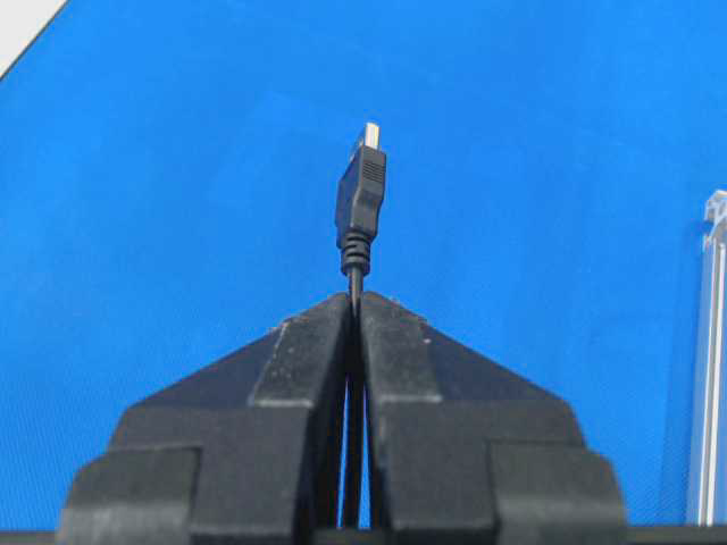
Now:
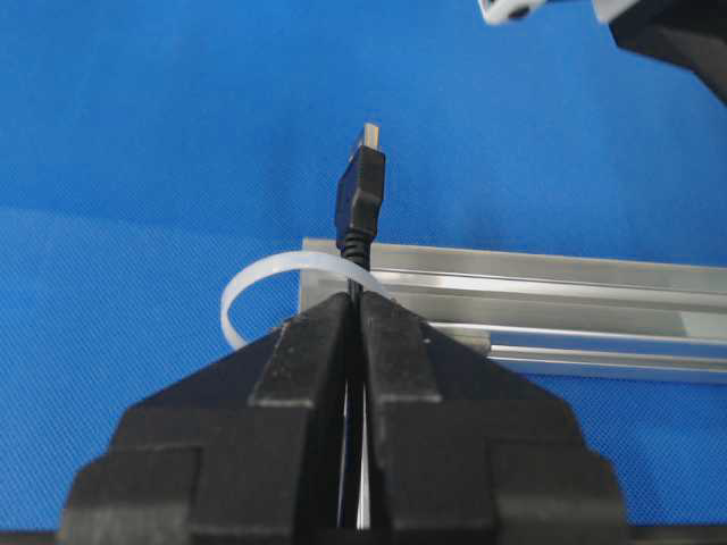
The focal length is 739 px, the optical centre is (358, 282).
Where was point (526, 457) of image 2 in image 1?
on the gripper
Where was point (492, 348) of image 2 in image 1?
out of view
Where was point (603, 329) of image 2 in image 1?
out of view
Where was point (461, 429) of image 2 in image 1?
on the gripper
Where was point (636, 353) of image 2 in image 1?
out of view
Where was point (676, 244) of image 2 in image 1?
out of view
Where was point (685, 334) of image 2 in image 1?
out of view
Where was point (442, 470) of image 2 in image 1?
on the gripper
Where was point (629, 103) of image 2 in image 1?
out of view
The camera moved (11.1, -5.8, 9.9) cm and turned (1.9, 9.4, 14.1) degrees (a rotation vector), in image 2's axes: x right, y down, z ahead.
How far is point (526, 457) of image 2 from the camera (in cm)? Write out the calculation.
Same point in image 1: it moves with the camera, so can't triangulate
Depth by eye ~ 8.2 cm
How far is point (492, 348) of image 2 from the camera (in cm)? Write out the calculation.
Same point in image 1: out of view, so can't triangulate
Depth by eye ~ 23.0 cm
